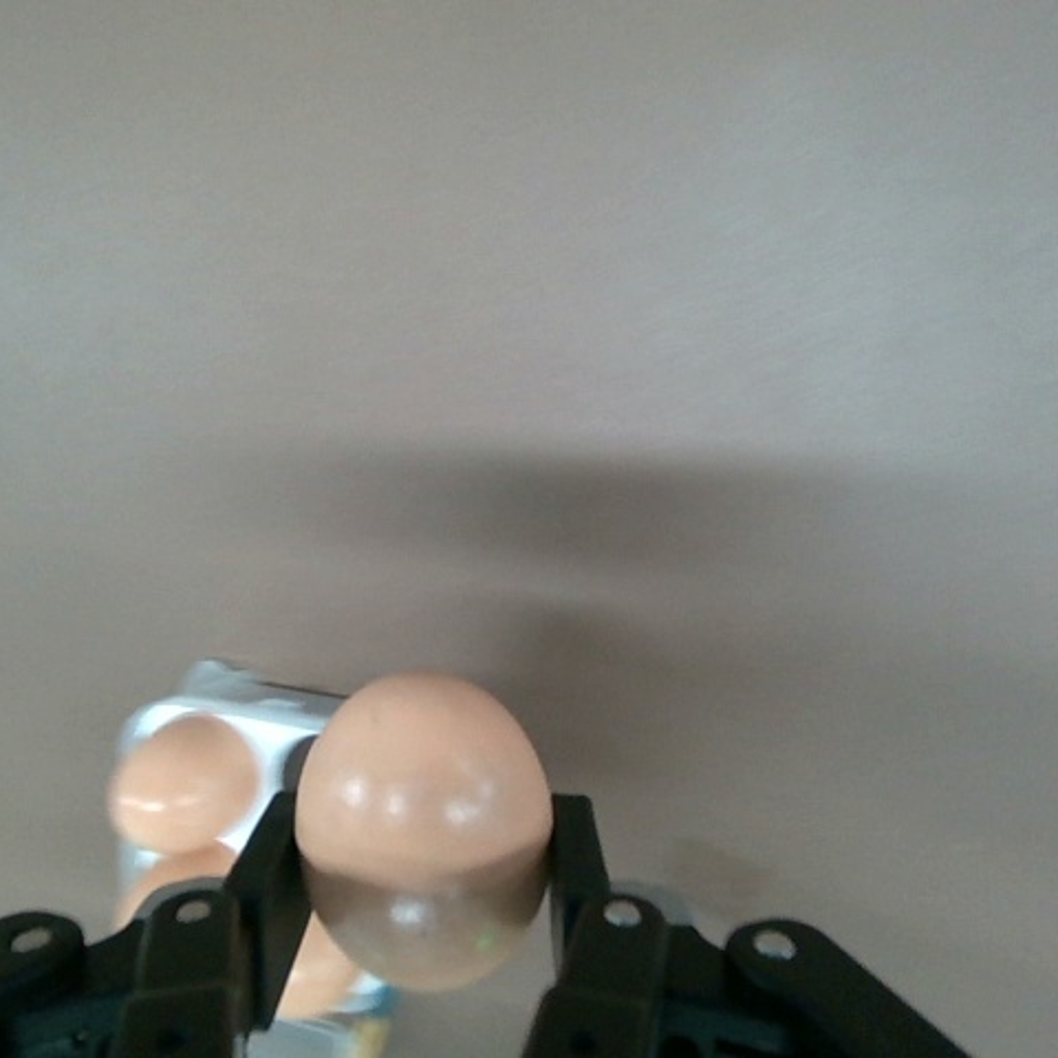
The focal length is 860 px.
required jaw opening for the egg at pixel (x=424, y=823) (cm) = 4
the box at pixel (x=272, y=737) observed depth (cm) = 28
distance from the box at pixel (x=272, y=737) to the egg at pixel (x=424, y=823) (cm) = 16
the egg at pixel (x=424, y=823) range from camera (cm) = 13
